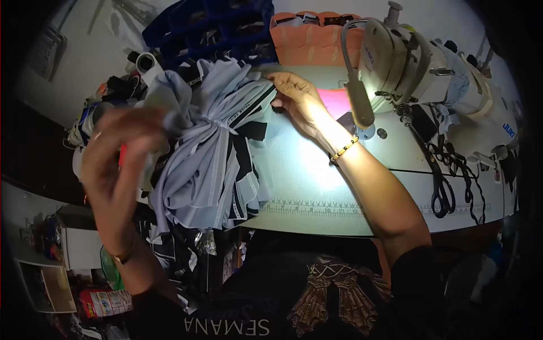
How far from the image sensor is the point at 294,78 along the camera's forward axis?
0.257m

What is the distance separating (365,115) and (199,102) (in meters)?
0.200

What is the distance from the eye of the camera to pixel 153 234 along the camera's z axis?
56.7 centimetres

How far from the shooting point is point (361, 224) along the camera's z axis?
0.263m

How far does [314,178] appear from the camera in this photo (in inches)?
11.87

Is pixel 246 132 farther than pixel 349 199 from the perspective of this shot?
No

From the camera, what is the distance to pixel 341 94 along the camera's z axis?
1.070ft

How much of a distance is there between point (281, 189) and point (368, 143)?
19.5cm

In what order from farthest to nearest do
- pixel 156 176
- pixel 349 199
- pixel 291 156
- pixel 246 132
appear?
pixel 291 156, pixel 349 199, pixel 246 132, pixel 156 176

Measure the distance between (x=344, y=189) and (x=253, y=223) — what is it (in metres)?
0.174

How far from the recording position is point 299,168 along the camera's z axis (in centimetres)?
31.1

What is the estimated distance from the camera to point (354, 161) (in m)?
0.237

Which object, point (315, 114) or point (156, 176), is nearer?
point (156, 176)

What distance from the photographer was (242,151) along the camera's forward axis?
246 mm

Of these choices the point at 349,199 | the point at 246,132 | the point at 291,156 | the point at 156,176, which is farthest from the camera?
the point at 291,156

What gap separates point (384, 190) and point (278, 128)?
0.226 metres

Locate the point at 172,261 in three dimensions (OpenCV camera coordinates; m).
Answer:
(-0.399, 0.358, 0.606)

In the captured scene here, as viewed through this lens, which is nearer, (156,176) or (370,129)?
(156,176)

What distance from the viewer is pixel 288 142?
0.325 meters

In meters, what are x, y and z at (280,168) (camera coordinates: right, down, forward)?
(0.029, -0.017, 0.320)

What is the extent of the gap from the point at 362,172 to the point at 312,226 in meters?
0.122

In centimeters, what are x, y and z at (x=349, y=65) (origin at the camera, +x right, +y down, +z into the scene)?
(8.7, -11.4, 13.4)

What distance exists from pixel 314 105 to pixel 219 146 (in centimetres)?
15.6
